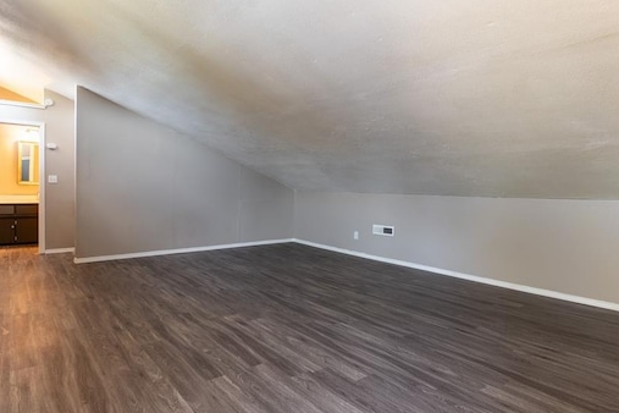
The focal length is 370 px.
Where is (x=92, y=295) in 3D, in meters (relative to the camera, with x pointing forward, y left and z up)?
(3.72, 2.25, -0.91)

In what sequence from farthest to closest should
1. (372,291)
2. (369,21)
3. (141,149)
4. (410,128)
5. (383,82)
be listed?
(141,149) > (372,291) > (410,128) > (383,82) > (369,21)

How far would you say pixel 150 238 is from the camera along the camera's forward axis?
5726mm

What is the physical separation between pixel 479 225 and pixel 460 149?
1.44 metres

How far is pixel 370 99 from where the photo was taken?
10.2ft

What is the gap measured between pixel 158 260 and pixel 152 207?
90 centimetres

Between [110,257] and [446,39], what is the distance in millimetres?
5196

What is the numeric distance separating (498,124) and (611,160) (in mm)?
952

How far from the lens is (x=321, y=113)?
3.63 m

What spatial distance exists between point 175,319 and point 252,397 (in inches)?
54.5

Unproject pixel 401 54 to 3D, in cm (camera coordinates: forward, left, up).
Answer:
(243, -59, 99)

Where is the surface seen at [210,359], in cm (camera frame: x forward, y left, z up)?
(245, 66, -101)

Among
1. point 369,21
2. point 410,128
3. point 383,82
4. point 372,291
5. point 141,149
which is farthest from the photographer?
point 141,149

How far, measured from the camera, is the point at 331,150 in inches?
182

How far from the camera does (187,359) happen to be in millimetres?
2437

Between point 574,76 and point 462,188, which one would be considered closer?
point 574,76

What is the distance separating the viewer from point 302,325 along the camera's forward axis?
3.12 meters

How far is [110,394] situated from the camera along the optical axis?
6.54 ft

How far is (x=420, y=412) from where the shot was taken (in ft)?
6.49

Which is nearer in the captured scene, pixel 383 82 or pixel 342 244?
pixel 383 82

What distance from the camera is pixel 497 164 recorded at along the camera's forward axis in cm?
370

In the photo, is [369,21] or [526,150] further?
[526,150]

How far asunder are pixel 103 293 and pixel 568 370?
4.00 m
